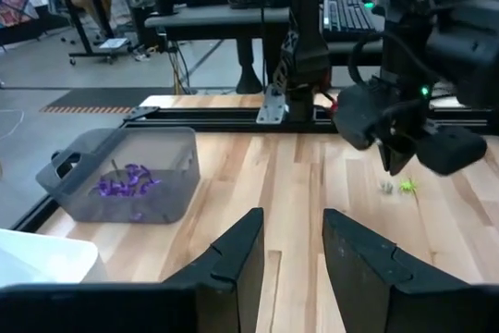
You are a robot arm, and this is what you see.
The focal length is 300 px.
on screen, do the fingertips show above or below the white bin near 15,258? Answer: above
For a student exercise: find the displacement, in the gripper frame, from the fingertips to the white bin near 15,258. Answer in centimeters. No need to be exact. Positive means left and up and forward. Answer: 31, -16, 19
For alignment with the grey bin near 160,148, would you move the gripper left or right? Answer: left
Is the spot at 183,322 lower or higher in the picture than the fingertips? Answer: lower
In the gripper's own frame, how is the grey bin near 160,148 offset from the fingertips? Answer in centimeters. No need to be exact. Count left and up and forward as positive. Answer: 19, -8, 39
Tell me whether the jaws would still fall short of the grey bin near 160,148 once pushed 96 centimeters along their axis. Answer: no
